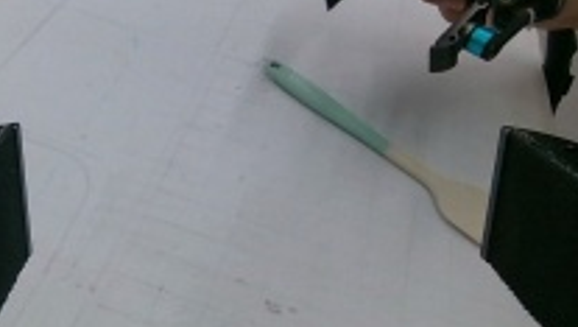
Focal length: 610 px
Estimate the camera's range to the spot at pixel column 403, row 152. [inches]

~15.9 in

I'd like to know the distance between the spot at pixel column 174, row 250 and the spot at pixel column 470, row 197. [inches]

~7.4 in

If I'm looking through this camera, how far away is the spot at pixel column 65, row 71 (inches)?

~15.3 in

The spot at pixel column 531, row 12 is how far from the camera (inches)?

~13.3 in

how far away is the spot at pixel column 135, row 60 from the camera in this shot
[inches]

~16.2 in

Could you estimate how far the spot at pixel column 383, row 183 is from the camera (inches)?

~15.2 in

